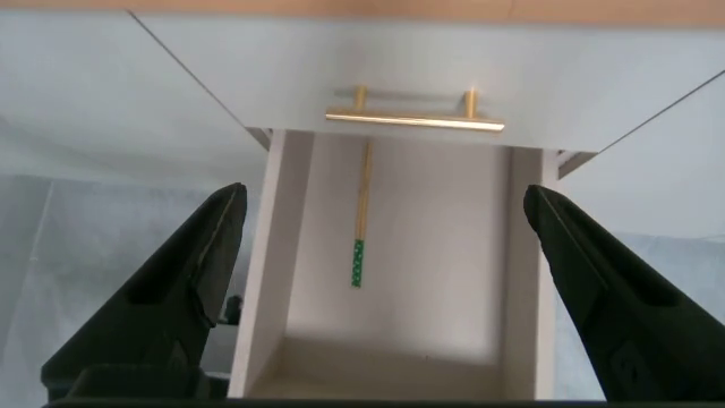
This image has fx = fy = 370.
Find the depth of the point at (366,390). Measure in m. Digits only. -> 0.551
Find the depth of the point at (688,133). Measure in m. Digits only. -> 0.337
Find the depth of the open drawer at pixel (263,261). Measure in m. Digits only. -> 0.464
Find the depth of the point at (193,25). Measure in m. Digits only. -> 0.244
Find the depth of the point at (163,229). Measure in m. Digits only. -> 1.005
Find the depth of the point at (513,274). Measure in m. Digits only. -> 0.522
